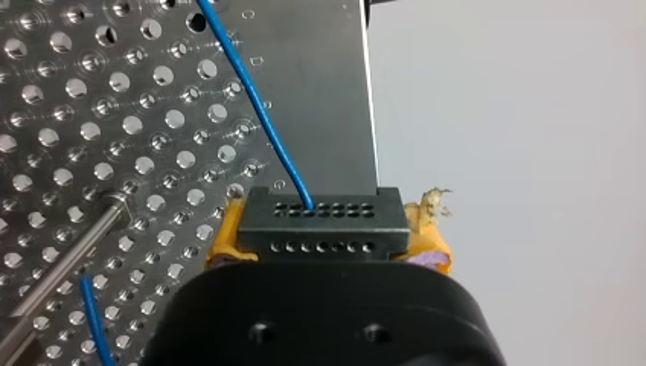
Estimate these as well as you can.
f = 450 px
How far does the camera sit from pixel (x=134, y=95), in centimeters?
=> 21.0
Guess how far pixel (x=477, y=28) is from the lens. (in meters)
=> 0.256
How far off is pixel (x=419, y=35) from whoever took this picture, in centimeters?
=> 25.5
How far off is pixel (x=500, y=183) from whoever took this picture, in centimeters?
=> 29.5
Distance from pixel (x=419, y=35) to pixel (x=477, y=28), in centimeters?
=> 3.3
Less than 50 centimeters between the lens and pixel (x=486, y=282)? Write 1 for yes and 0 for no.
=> 1
